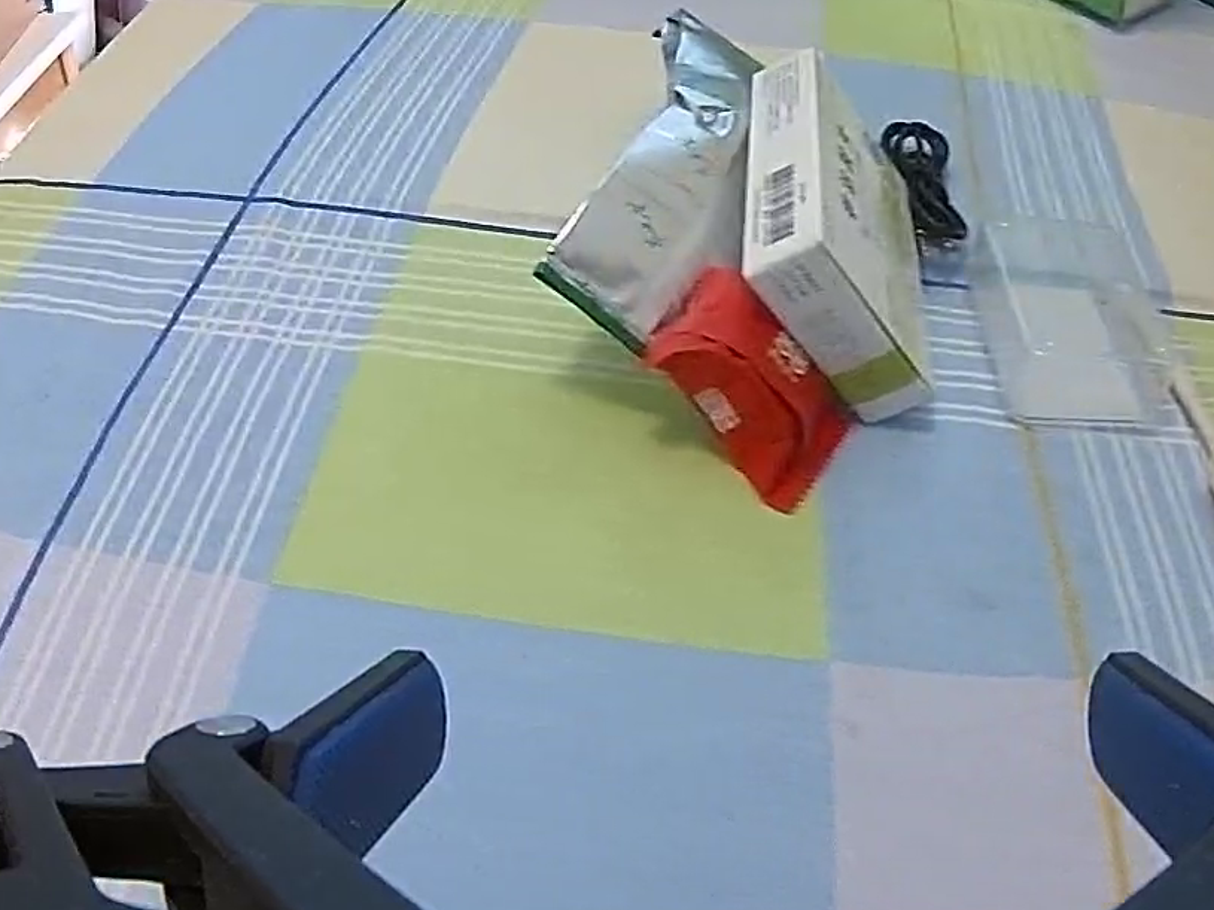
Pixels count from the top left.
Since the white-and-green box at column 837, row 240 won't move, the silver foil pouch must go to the right in the image to meet it.
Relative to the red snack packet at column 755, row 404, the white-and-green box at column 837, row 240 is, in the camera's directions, 2.3 cm right, 4.7 cm up and 0.1 cm forward.
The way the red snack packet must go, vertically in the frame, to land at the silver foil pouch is up.
